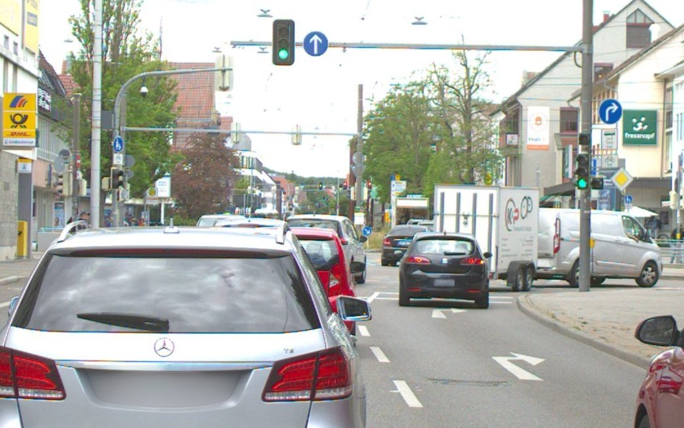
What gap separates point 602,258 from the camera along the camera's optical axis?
166 feet

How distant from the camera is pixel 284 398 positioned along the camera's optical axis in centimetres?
936

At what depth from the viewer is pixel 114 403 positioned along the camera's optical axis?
9324mm

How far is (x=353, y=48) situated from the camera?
50.8m

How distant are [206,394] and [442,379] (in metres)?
12.4

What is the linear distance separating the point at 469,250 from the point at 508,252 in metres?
9.71

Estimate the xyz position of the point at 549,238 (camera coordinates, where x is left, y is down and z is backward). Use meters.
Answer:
(-5.02, 0.59, -54.01)

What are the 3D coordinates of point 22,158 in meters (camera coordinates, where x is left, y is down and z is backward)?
(9.87, -1.71, -68.20)

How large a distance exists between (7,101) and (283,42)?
16448 millimetres

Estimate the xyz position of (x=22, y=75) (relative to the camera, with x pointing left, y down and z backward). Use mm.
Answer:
(9985, -4318, -69180)

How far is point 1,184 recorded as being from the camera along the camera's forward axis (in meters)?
64.7

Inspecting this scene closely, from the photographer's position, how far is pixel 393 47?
50.7m

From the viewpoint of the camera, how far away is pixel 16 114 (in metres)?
66.8

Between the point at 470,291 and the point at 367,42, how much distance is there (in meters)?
10.3

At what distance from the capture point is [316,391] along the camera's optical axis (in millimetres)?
9547

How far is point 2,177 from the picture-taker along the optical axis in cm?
6472
